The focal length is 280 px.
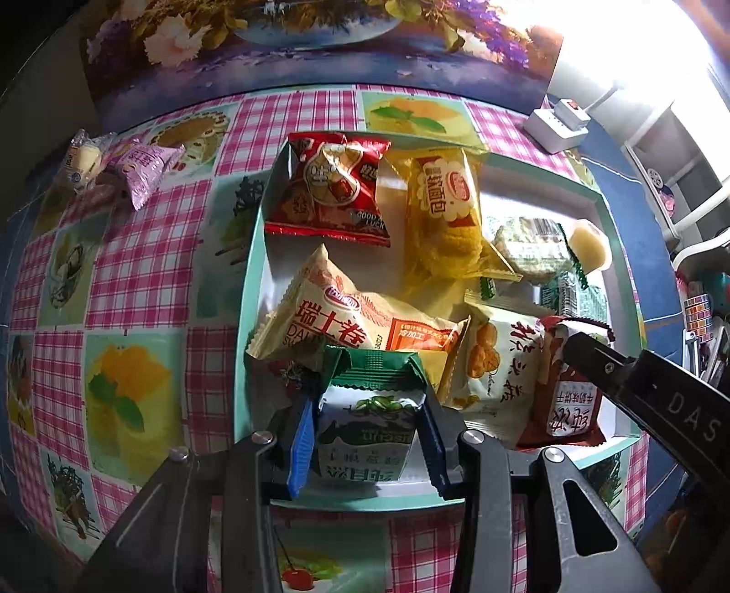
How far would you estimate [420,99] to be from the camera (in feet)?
0.758

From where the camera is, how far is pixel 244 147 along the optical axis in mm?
197

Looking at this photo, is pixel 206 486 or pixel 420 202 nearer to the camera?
pixel 206 486

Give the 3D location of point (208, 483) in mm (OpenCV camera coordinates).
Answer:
(-45, 49, 61)

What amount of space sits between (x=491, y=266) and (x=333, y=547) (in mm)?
194

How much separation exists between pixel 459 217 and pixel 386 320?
0.066 m

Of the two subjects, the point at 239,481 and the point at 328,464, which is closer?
the point at 239,481

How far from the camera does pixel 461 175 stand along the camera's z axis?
13.7 centimetres

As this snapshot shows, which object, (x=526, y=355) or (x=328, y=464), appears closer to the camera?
(x=328, y=464)

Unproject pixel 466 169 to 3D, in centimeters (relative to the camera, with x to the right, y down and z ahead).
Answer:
(5.9, -8.3, 13.9)

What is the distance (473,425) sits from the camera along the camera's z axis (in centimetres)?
14.0

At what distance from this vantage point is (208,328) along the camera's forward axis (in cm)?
15.9

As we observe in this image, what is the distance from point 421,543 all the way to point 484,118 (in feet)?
1.266

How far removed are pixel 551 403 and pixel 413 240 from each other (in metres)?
0.121

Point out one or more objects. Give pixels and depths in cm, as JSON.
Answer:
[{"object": "shallow mint-rimmed white tray", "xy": [255, 256], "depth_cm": 14.4}, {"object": "Swiss-roll packet", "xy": [346, 314], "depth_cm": 12.3}, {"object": "yellow bread packet", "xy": [445, 214], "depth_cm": 13.7}, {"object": "red packet", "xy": [329, 191], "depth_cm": 14.7}]

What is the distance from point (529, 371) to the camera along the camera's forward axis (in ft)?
0.470

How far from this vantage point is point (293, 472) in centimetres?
6.7

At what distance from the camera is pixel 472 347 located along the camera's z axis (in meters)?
0.145
